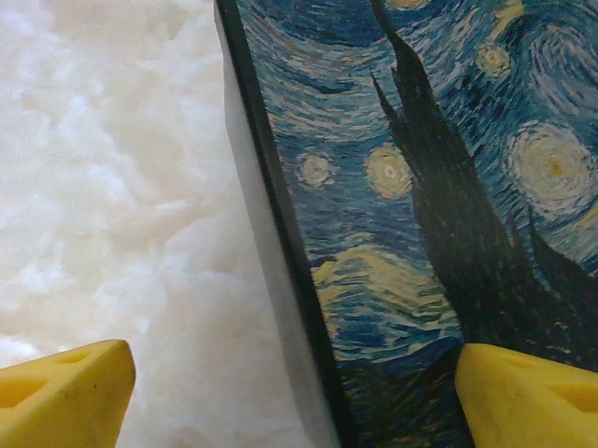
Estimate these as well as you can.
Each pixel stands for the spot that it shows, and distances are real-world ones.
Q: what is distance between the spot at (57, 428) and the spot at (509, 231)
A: About 0.119 m.
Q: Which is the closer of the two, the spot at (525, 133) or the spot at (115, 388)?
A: The spot at (115, 388).
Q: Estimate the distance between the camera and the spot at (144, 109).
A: About 0.184 m.
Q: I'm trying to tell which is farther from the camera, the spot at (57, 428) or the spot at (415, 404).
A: The spot at (415, 404).
